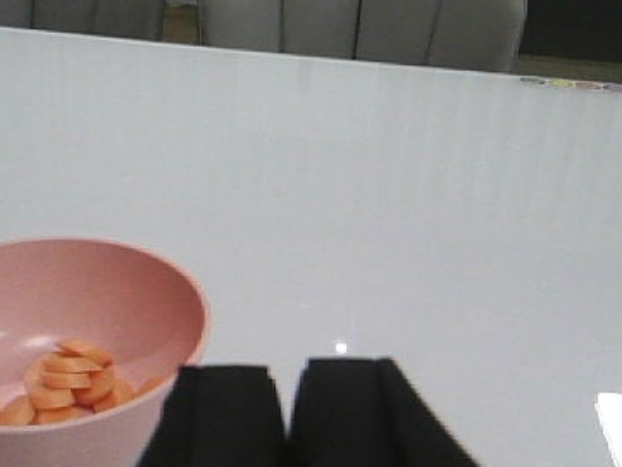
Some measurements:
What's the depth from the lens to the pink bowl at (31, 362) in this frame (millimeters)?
Around 393 mm.

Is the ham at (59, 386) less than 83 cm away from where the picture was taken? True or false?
True.

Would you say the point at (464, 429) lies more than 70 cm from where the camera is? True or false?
False.

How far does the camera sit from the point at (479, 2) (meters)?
Around 1.210 m.

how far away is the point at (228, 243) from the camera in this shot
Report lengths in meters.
Around 0.533 m.

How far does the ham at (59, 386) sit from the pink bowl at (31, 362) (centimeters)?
Around 3.8 cm.

